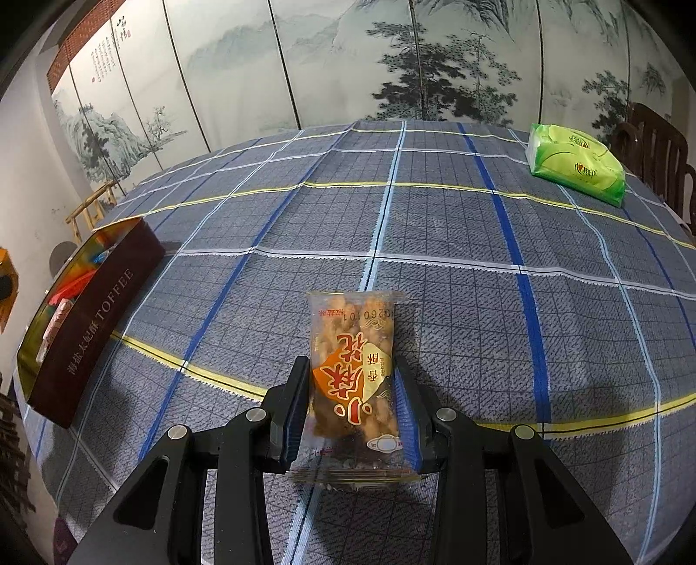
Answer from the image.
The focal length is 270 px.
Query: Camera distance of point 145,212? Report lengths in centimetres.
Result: Roughly 37.2 centimetres
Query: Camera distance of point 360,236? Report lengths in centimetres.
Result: Roughly 20.3 centimetres
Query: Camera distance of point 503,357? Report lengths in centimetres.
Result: Roughly 12.2 centimetres
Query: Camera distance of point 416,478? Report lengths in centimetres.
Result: Roughly 9.2 centimetres
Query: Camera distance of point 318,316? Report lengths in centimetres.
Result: Roughly 13.0 centimetres
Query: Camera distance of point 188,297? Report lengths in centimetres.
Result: Roughly 19.1 centimetres
